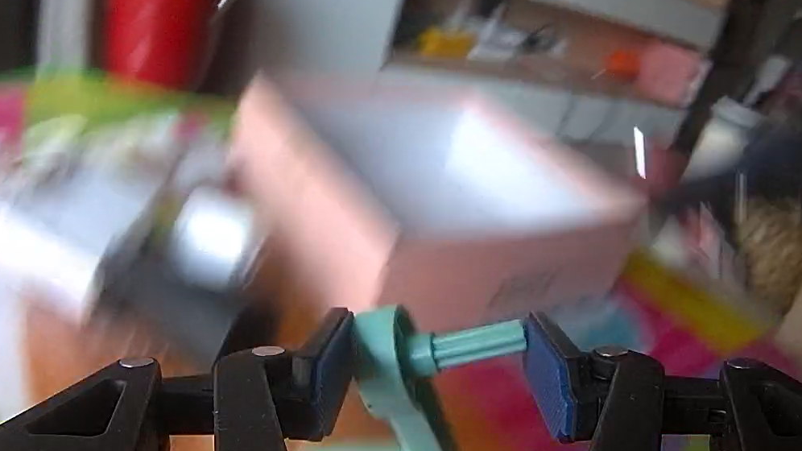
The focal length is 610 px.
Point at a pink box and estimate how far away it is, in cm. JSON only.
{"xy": [395, 194], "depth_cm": 44.0}
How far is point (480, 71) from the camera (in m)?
2.20
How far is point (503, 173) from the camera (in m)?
0.47
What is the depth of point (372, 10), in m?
1.83
